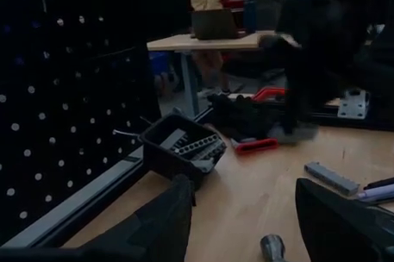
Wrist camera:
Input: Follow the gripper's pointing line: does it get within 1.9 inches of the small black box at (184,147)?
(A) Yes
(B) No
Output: (B)
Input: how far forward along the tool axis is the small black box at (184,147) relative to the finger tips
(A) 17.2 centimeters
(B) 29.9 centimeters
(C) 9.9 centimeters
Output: (B)
